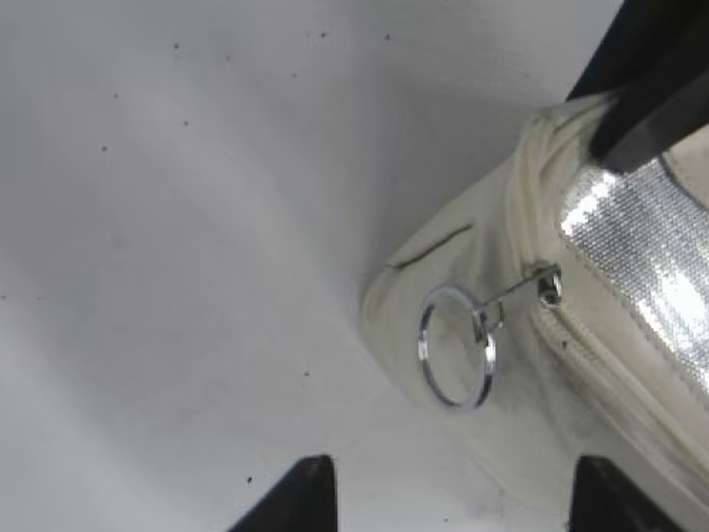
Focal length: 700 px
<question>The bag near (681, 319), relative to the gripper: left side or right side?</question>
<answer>Right.</answer>
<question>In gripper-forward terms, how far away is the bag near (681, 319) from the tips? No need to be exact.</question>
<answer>Approximately 0.06 metres.</answer>
